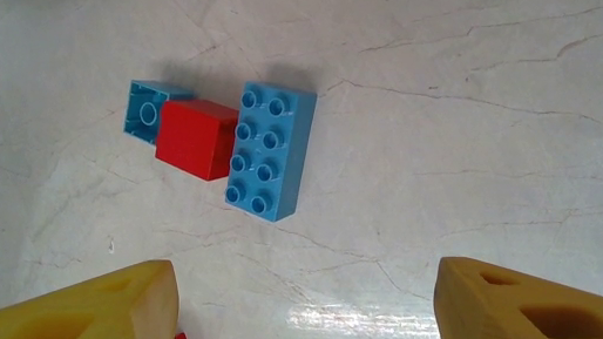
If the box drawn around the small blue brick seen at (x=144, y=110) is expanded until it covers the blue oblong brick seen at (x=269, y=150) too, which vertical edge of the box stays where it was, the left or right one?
Left.

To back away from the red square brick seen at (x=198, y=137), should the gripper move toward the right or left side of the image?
Right.

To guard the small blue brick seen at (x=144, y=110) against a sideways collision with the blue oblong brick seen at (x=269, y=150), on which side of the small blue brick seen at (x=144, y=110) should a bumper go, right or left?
Right.

